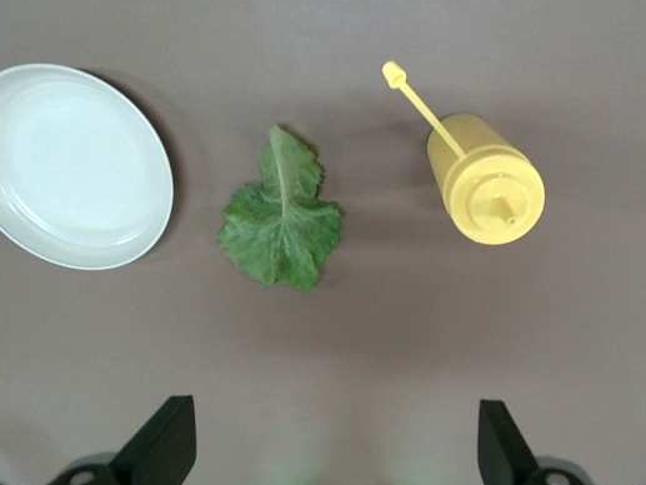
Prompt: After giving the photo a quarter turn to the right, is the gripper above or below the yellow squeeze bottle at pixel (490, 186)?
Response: above

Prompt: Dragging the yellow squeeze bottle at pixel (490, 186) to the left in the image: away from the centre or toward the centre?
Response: toward the centre

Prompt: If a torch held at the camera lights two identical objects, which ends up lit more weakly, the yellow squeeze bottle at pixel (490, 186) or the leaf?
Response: the leaf

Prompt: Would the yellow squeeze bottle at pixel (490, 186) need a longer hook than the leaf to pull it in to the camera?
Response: no

